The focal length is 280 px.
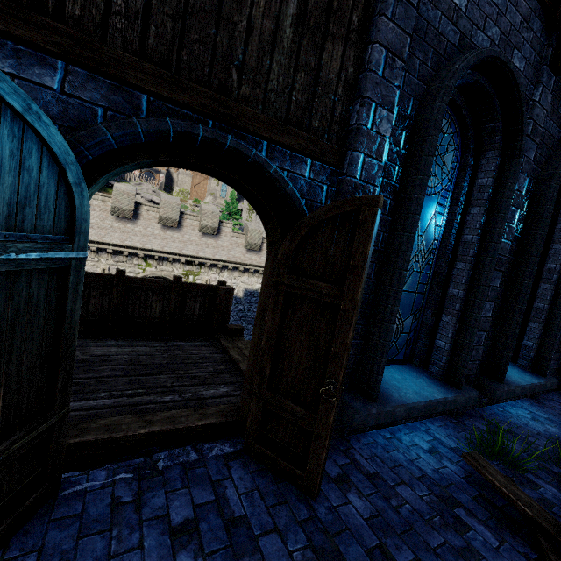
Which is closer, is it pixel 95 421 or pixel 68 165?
pixel 68 165

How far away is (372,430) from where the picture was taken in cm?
370

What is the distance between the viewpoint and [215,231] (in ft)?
74.0

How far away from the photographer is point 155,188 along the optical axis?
55969 mm

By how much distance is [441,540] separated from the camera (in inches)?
91.4

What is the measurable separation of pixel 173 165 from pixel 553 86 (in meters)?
5.52

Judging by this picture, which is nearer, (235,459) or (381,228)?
(235,459)

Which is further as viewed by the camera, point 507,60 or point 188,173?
point 188,173

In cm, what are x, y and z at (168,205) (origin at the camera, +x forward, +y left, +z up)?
(2048, 816, 547)

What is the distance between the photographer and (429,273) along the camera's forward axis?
429 centimetres

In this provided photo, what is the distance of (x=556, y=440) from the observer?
14.3ft

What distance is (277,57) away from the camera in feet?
7.61

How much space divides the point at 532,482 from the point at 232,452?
3492 mm

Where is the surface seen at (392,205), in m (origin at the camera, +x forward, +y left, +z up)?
(3.13, -1.25, 0.84)

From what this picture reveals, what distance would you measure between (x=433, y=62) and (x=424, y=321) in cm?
334

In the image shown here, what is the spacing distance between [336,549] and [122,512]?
1.61 meters

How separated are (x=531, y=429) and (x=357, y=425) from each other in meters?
3.75

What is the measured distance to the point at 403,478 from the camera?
2947 mm

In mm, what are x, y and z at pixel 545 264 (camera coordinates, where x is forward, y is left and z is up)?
(5543, -5240, 320)

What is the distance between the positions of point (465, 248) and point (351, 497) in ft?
11.4

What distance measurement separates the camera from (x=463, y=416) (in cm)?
456

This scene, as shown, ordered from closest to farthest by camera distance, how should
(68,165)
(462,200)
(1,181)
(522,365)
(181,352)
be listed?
1. (1,181)
2. (68,165)
3. (462,200)
4. (181,352)
5. (522,365)

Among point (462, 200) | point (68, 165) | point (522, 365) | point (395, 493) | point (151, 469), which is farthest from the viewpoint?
point (522, 365)
